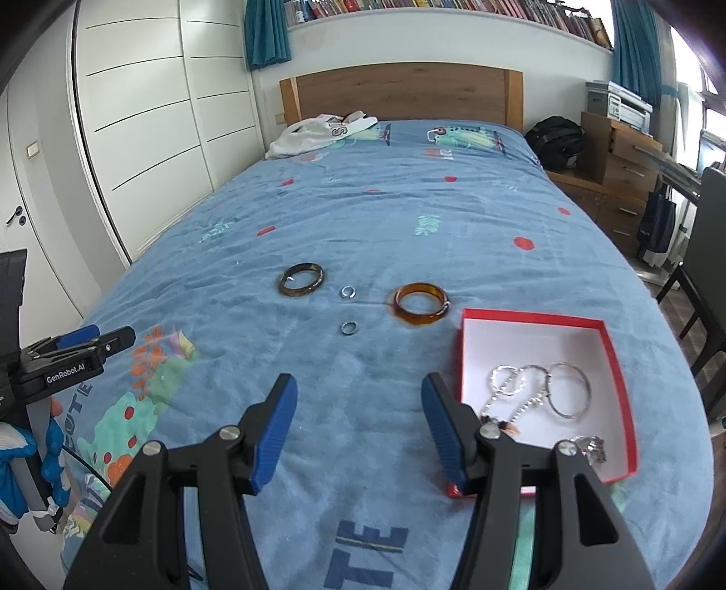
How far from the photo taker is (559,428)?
216 millimetres

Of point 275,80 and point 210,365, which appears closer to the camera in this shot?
point 210,365

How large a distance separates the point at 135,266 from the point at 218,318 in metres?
0.524

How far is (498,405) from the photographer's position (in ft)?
0.830

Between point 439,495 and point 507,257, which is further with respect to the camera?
point 507,257

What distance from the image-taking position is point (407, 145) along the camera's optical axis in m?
1.129

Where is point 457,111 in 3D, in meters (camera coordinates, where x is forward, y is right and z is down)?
(1.298, 0.591, -1.167)

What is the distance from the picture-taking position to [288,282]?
444 mm

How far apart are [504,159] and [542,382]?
1091 millimetres

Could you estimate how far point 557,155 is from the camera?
1.080 m

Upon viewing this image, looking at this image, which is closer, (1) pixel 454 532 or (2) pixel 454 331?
(1) pixel 454 532

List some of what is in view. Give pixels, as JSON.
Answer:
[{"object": "dark mottled bangle", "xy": [301, 280]}, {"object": "translucent amber bangle", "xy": [422, 304]}, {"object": "red cardboard box", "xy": [620, 390]}]

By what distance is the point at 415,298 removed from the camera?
381 mm

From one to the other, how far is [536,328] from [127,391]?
60.2 cm

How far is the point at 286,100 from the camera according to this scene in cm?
147.7

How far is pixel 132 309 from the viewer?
0.457 meters

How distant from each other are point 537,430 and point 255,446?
0.909 feet

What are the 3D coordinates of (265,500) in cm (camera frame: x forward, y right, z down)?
(20.8, -9.0, 18.7)
